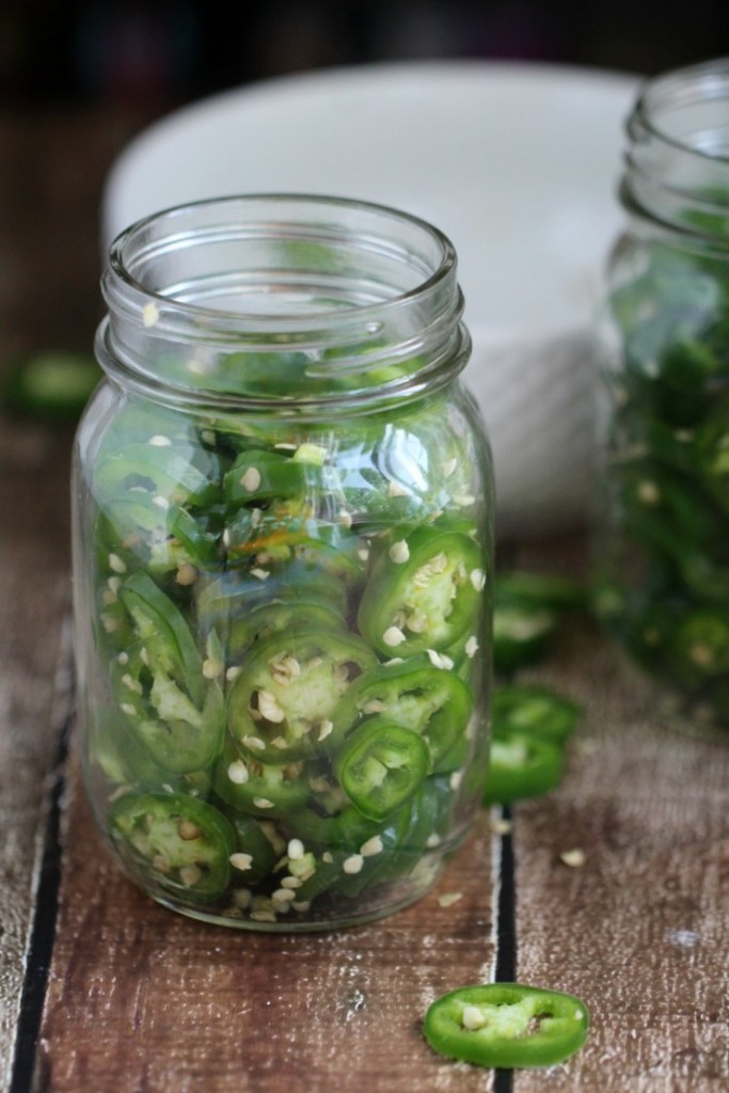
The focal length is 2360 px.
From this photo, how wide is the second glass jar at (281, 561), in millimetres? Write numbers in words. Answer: Seventy-seven millimetres.
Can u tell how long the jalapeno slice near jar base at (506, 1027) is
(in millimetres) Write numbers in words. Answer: Thirty-one millimetres.
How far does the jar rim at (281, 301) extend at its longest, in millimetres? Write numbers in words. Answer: Sixty-nine millimetres.
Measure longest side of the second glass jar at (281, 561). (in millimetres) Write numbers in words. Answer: One hundred thirty-eight millimetres.
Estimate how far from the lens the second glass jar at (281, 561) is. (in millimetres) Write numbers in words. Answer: Four hundred thirty-four millimetres.
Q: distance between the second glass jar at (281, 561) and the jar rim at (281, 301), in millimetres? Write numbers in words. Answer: Seventy-six millimetres.
